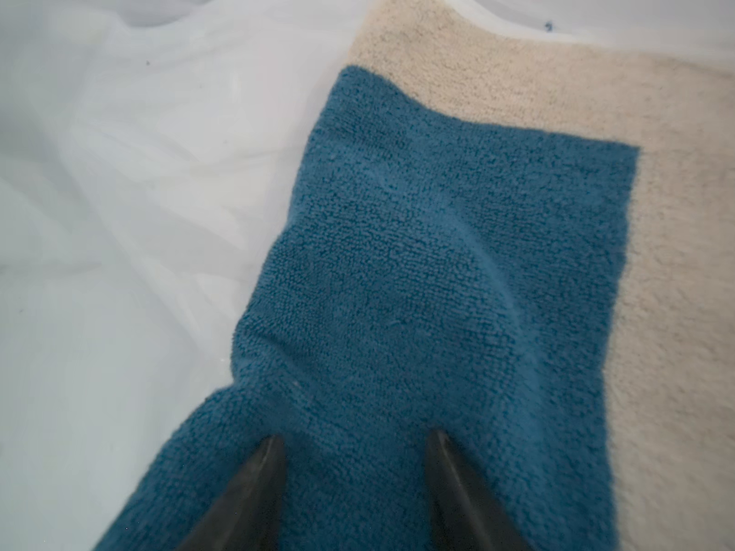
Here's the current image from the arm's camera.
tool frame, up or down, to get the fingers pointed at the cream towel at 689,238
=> It's up.
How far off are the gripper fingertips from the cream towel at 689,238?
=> About 129 millimeters straight-line.
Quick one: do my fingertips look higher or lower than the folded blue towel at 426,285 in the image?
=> The fingertips are lower in the image.
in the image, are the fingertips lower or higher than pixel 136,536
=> In the image, the fingertips appear higher than pixel 136,536.
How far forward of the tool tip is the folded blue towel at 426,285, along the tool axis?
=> Around 35 millimeters to go.
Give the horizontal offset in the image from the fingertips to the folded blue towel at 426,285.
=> Probably 24 millimeters right.
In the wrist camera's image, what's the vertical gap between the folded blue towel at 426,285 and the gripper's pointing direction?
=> Move 36 millimeters up.
